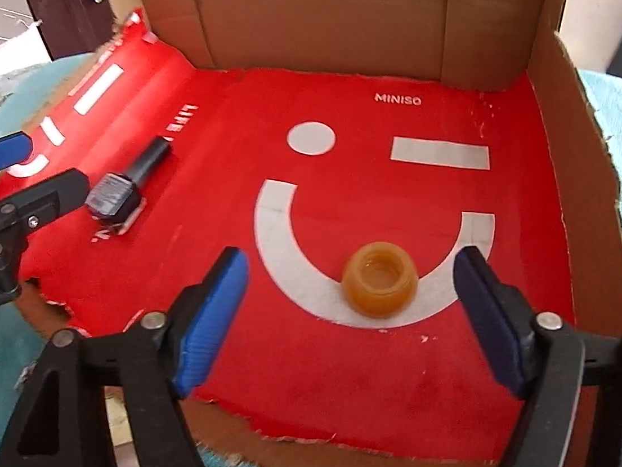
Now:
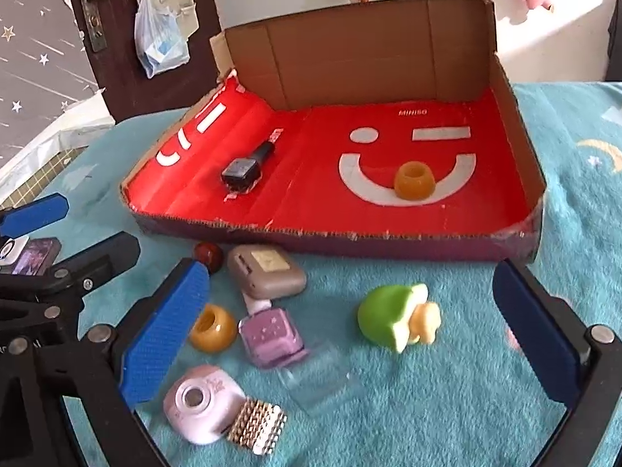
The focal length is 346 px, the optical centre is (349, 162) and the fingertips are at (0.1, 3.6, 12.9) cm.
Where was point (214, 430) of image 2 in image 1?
out of view
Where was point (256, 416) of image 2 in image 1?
out of view
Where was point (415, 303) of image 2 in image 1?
out of view
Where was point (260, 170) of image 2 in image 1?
[141, 195]
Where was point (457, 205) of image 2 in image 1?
[451, 337]
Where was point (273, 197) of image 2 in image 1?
[149, 256]
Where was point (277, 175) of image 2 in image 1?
[164, 206]
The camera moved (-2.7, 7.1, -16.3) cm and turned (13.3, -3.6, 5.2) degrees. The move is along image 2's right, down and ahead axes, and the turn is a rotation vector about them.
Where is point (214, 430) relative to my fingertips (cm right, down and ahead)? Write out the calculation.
Match in image 1: out of view, so can't triangulate
Depth ≈ 13.9 cm
Right of the camera ≈ -7.5 cm
Down from the camera ≈ 15.0 cm
From the fingertips = (right, down, depth) - fingertips = (-7.5, 15.0, 13.9) - (0.1, 3.6, 12.9) = (-7.6, 11.4, 1.0) cm
Between the fingers? no
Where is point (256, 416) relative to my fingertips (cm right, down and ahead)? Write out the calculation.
Match in image 1: out of view, so can't triangulate
Depth ≈ 14.3 cm
Right of the camera ≈ -5.0 cm
Down from the camera ≈ 13.6 cm
From the fingertips = (right, down, depth) - fingertips = (-5.0, 13.6, 14.3) - (0.1, 3.6, 12.9) = (-5.1, 10.0, 1.4) cm
Between the fingers? no
